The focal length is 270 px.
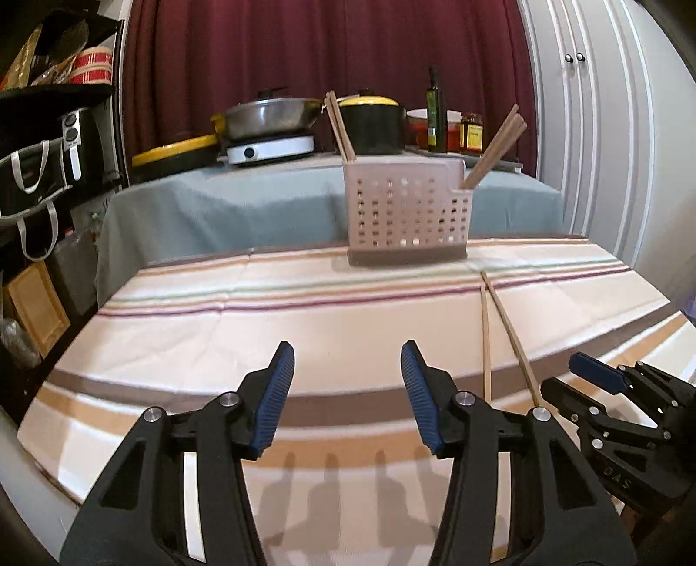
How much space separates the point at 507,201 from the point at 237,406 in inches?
27.30

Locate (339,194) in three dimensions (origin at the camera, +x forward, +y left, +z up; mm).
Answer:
(551, 18, 186)

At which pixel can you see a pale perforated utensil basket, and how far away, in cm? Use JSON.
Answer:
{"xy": [407, 213], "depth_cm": 34.8}

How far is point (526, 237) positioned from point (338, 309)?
43.4 cm

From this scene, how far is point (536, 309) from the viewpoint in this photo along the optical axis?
26.4 centimetres

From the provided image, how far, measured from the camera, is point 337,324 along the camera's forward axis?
273 millimetres

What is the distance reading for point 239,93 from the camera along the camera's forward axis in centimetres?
82.8

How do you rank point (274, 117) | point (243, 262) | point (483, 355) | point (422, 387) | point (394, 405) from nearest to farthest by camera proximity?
point (422, 387), point (394, 405), point (483, 355), point (243, 262), point (274, 117)

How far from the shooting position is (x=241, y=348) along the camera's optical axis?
0.243 metres

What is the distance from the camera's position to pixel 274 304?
0.312 m

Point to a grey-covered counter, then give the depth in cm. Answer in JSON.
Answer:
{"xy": [261, 205], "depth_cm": 54.2}

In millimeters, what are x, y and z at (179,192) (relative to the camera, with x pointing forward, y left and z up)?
(525, 405, 214)

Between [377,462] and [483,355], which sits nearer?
[377,462]

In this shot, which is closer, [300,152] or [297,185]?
[297,185]

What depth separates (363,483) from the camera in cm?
13.1

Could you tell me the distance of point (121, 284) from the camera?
538mm

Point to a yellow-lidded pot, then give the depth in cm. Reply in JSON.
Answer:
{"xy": [370, 122], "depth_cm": 61.4}

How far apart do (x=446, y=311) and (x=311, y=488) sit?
0.222 m

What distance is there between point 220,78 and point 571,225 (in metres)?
1.535

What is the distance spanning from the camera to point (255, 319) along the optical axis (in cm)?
28.6
